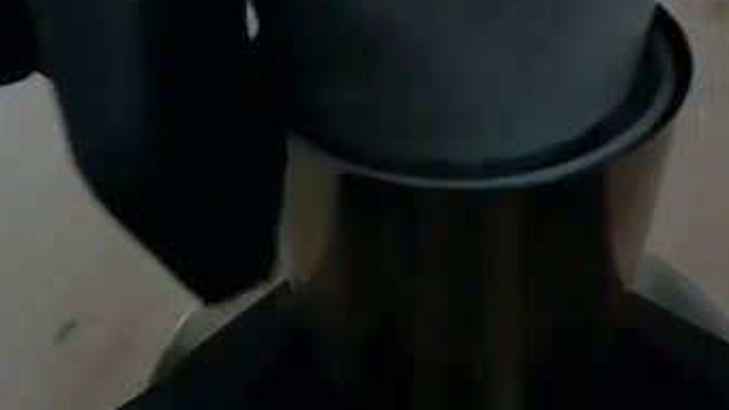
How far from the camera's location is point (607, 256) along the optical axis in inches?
2.72

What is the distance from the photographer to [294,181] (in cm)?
6.9

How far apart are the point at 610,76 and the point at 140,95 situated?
0.132 feet

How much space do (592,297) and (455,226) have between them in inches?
0.72

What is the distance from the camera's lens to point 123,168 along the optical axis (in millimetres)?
45

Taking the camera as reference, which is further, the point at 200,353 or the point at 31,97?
the point at 31,97

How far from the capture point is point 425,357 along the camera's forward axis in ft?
0.246

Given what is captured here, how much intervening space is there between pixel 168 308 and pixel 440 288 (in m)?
0.100

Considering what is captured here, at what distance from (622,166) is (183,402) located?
0.047 metres

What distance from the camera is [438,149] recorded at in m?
0.062

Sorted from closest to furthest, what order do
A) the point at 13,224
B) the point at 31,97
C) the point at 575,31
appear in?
the point at 575,31, the point at 13,224, the point at 31,97

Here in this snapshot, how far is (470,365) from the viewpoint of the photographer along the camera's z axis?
0.248ft

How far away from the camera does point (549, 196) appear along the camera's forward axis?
6.2 centimetres

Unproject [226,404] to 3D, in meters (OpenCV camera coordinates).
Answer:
(-0.013, 0.019, 0.067)

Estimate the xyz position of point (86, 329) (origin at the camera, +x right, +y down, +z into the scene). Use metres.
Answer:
(-0.060, 0.027, 0.153)

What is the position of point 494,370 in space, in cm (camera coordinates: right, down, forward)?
(1.4, 1.8, 7.6)

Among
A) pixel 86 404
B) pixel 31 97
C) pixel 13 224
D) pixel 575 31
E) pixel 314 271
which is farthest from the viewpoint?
pixel 31 97

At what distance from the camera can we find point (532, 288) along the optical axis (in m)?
0.069

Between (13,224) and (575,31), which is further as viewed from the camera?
(13,224)

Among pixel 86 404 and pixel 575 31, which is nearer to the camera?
pixel 575 31

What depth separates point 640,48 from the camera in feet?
0.206

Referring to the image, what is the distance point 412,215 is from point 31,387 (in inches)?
4.50

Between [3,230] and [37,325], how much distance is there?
3.4cm
